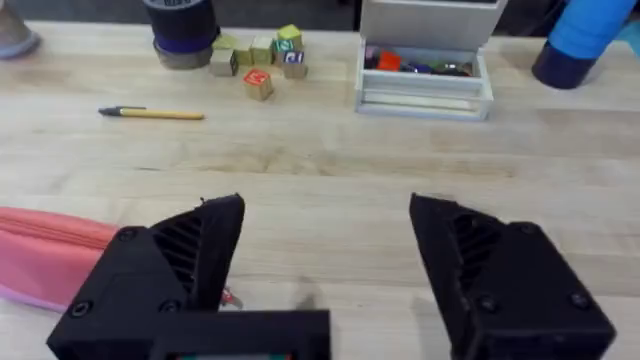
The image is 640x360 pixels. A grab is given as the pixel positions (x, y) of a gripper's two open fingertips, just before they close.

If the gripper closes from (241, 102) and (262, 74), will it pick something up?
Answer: Yes

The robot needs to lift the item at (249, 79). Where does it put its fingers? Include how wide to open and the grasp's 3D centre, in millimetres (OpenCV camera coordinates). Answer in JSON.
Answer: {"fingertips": [[230, 94], [287, 88]], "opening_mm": 83, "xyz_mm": [-95, -122, 536]}

